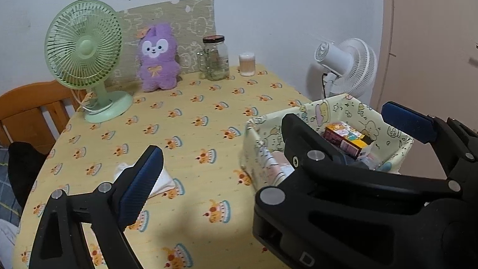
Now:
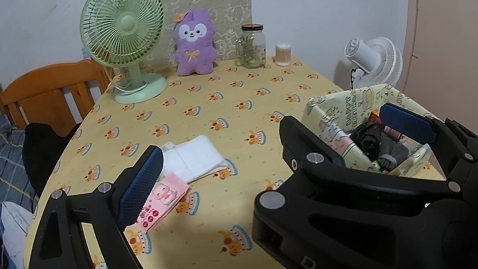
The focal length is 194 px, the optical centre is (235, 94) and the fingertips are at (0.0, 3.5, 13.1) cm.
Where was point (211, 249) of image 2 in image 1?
[157, 263]
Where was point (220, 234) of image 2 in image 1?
[165, 250]
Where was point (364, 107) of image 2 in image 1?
[319, 121]
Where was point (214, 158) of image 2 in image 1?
[164, 178]
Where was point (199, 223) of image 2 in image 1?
[147, 239]
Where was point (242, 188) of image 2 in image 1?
[188, 208]
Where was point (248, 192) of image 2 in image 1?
[192, 212]
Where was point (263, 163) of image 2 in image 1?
[210, 183]
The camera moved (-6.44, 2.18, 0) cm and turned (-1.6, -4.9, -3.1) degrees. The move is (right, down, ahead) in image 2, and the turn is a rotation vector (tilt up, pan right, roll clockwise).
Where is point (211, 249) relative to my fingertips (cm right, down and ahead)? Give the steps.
In image 1: (157, 263)
Lens distortion: too large to triangulate
Depth ~ 16.2 cm
Right of the camera ~ -2.6 cm
Down from the camera ~ 17.1 cm
Offset = (right, down, depth) - fingertips = (-2.6, 17.1, 16.2) - (0.0, 3.5, 13.1) = (-2.6, 13.6, 3.1) cm
If I closed now, would that point be between the fingertips? no
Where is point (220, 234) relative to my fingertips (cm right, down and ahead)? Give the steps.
In image 1: (165, 250)
Lens distortion: too large to triangulate
Depth ~ 18.0 cm
Right of the camera ~ -1.7 cm
Down from the camera ~ 16.1 cm
Offset = (right, down, depth) - fingertips = (-1.7, 16.1, 18.0) - (0.0, 3.5, 13.1) = (-1.7, 12.6, 4.9) cm
If I closed now, would that point be between the fingertips? no
